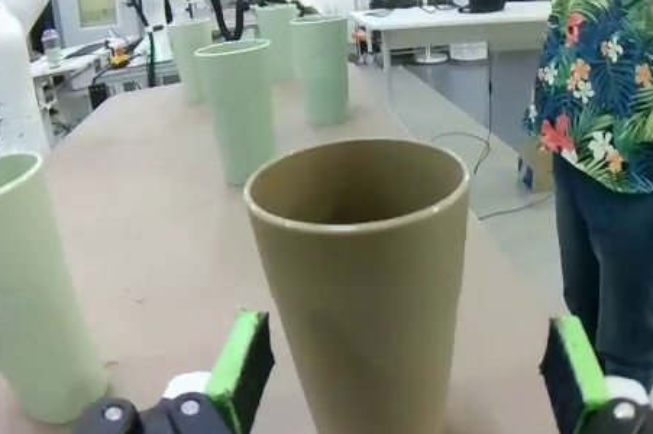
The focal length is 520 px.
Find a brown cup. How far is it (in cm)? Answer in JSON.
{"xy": [359, 292], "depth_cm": 17.4}
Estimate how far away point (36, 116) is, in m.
0.957
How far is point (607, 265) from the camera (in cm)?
76.0
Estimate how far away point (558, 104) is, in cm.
72.5
